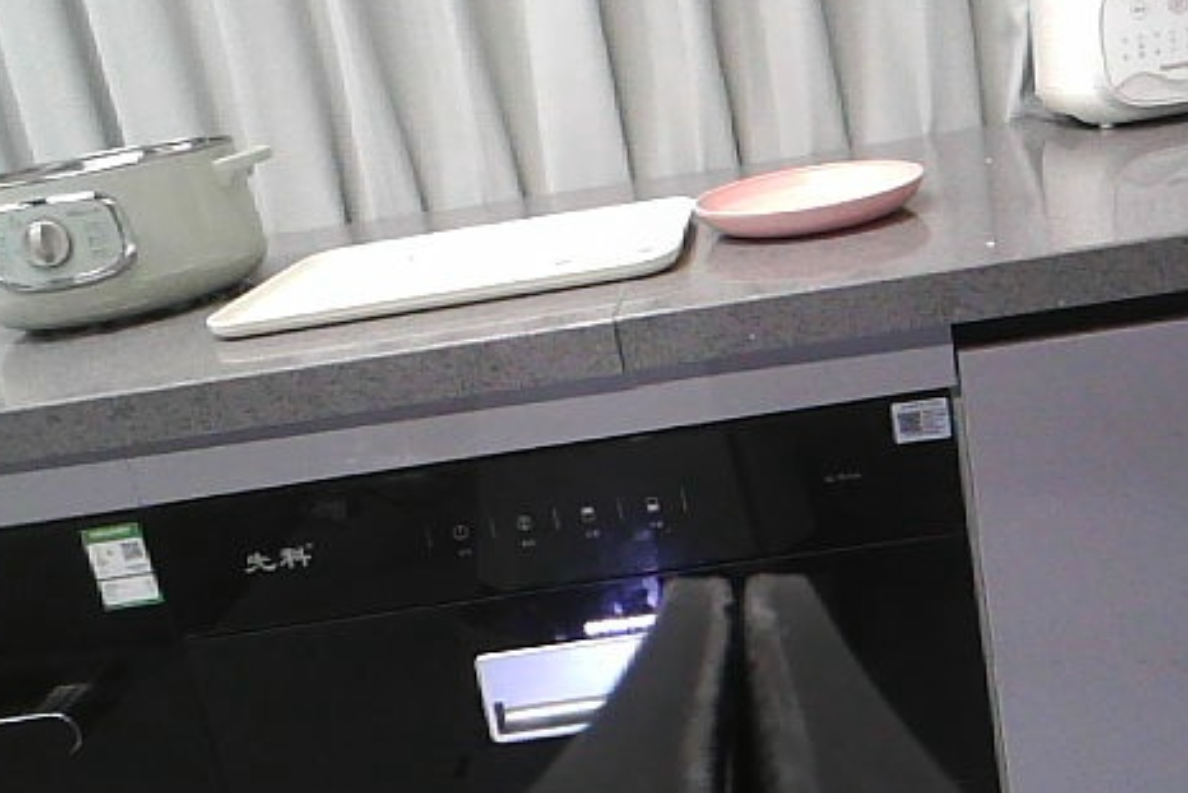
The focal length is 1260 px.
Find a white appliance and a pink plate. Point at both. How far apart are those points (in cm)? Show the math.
White appliance: pixel (1143, 19), depth ≈ 121.0 cm
Pink plate: pixel (766, 218), depth ≈ 99.9 cm
Difference across the image ≈ 42.2 cm
Depth difference = 121.0 - 99.9 = 21.1 cm
Distance = √(difference across the image² + depth difference²) = √(42.2² + 21.1²) = 47.2 cm
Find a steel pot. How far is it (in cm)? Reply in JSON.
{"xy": [118, 230], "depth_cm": 106.6}
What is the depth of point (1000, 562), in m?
0.924
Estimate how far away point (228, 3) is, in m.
1.426
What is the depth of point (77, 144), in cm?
149.2
